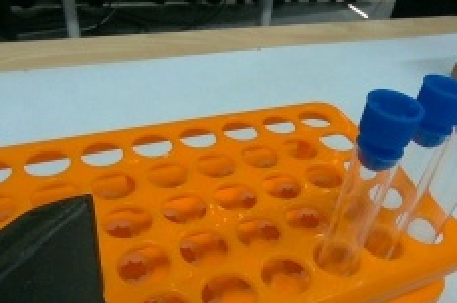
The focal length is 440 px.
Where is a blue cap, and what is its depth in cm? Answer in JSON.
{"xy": [393, 110], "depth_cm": 12.5}
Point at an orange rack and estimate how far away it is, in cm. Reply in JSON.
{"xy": [215, 188], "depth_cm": 18.8}
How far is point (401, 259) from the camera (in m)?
0.173
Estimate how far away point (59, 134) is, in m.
0.279
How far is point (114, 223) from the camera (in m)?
0.171
